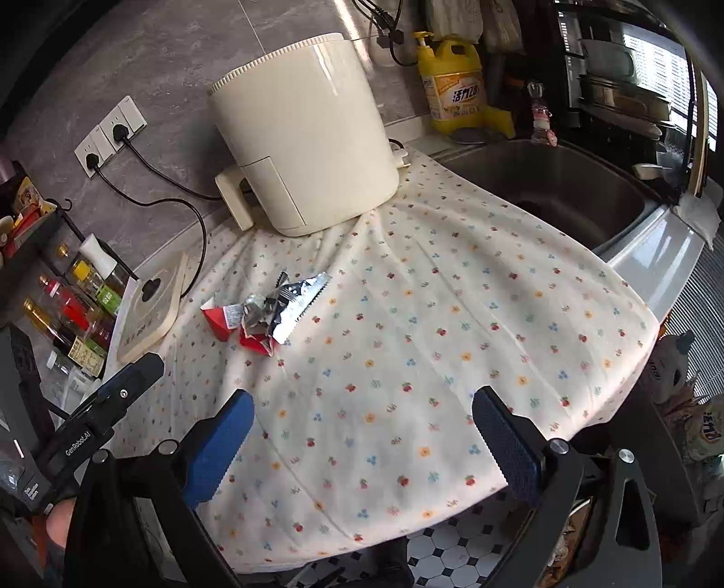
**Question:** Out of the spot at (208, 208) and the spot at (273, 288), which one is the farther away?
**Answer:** The spot at (208, 208).

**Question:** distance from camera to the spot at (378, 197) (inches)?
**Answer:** 13.9 inches.

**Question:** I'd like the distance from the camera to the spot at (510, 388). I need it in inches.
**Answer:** 7.0 inches.

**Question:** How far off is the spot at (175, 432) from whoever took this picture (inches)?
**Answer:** 9.6 inches.

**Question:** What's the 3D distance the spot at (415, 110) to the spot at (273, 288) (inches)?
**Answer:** 19.4 inches.

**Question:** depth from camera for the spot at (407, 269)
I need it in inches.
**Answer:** 11.2 inches.

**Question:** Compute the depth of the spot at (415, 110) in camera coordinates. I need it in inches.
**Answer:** 19.2 inches.

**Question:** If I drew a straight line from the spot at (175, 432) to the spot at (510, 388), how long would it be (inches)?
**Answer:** 13.4 inches.

